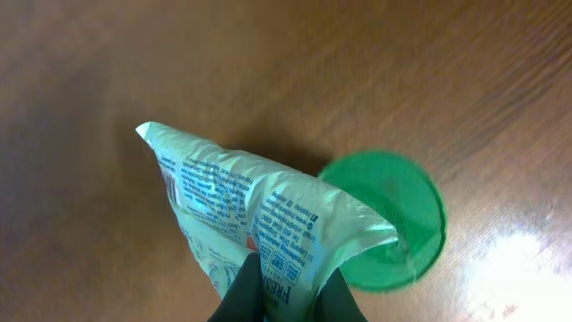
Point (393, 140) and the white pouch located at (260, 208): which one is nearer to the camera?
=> The white pouch located at (260, 208).
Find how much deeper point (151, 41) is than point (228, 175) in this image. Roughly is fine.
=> Approximately 156 millimeters.
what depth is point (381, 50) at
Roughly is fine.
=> Approximately 238 millimeters.
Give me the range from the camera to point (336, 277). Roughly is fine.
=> Approximately 70 millimeters.
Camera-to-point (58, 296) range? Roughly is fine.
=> Approximately 228 millimeters.
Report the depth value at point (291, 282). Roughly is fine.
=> Approximately 70 millimeters.
